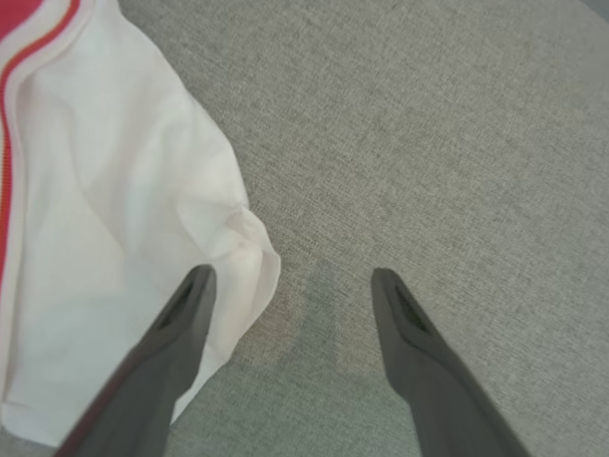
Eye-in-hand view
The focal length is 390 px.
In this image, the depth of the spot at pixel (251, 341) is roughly fourteen centimetres.
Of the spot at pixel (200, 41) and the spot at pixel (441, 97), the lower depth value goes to the spot at pixel (200, 41).
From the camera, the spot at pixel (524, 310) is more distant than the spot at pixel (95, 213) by four centimetres.
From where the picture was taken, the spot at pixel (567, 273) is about seventeen centimetres away.
